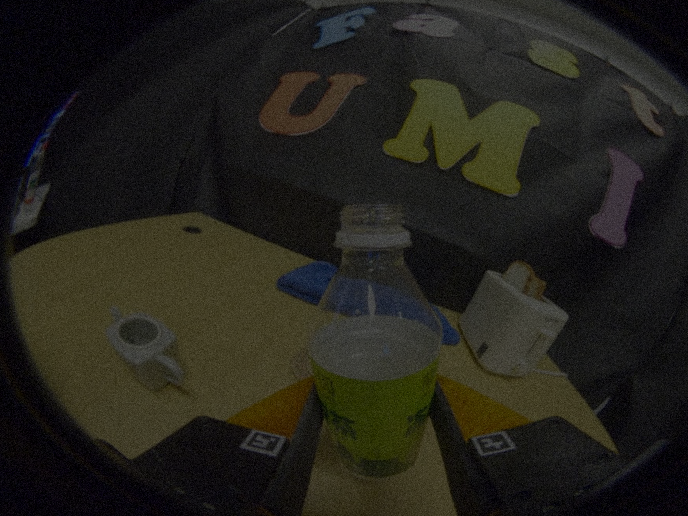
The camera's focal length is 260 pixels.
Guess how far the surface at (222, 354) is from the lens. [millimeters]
approximately 245 mm

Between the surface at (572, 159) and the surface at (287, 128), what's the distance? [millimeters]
approximately 788 mm

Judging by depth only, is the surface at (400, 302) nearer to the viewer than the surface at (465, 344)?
yes

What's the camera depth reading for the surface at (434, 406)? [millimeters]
approximately 101 mm

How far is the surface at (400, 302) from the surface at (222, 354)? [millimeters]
approximately 238 mm

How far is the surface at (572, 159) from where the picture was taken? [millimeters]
approximately 409 mm

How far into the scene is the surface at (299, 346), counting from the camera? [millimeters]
approximately 307 mm

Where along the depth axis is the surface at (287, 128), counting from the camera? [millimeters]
approximately 671 mm

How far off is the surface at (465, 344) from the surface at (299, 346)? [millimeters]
approximately 337 mm

